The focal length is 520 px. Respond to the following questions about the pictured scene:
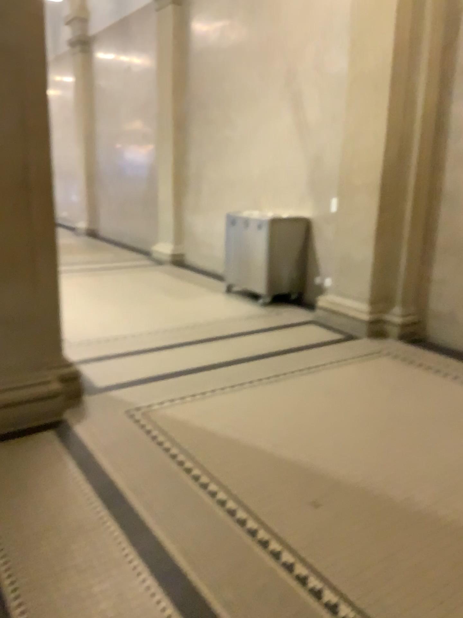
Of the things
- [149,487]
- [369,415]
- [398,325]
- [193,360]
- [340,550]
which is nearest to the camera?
[340,550]

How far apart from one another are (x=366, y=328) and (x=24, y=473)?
3.29 m

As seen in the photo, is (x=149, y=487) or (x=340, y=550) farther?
(x=149, y=487)

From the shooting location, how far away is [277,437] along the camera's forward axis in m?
2.97

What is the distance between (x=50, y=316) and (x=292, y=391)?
167 cm

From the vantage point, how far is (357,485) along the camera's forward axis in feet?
8.27

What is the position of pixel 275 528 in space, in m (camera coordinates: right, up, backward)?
(0.19, -0.96, -2.20)

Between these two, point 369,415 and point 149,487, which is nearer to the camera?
point 149,487

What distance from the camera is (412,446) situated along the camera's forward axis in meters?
2.88

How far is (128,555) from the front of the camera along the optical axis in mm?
2043

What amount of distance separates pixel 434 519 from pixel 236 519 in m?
0.86

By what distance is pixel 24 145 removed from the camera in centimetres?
300

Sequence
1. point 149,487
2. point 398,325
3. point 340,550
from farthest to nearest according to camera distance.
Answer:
point 398,325 > point 149,487 > point 340,550

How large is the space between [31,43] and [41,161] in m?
0.65

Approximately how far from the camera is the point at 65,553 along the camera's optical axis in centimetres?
206

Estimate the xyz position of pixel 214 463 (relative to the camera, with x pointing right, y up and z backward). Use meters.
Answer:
(-0.08, -0.83, -2.69)

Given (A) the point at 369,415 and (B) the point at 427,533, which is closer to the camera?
(B) the point at 427,533

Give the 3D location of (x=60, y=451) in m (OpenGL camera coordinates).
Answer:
(-0.91, -0.80, -2.80)

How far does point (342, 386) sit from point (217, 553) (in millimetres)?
1905

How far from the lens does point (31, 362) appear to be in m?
3.15

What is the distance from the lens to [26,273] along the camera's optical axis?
307 centimetres

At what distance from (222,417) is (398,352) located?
192 cm

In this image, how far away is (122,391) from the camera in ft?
11.7
